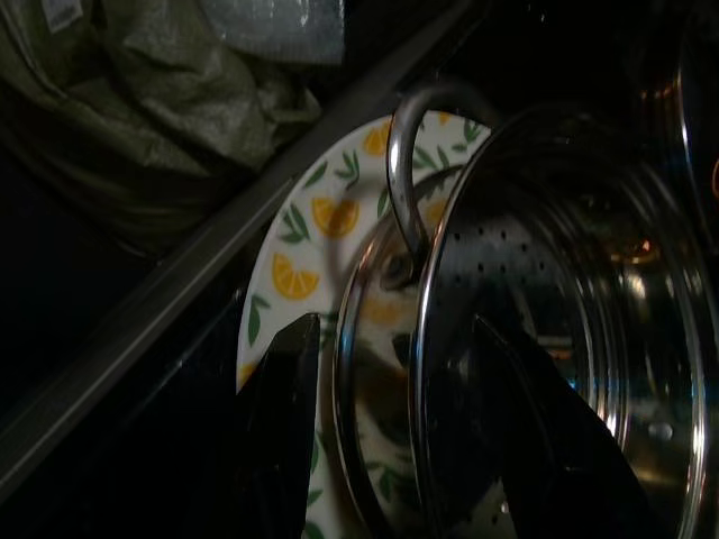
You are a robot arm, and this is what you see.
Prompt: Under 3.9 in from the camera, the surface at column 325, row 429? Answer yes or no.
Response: No.

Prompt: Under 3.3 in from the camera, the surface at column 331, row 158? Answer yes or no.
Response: No.

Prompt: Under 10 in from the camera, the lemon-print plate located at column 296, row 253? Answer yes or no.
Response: Yes.

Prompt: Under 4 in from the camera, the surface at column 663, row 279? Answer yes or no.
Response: No.

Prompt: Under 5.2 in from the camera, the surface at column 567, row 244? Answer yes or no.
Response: No.

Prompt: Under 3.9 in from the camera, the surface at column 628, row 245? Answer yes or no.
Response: No.

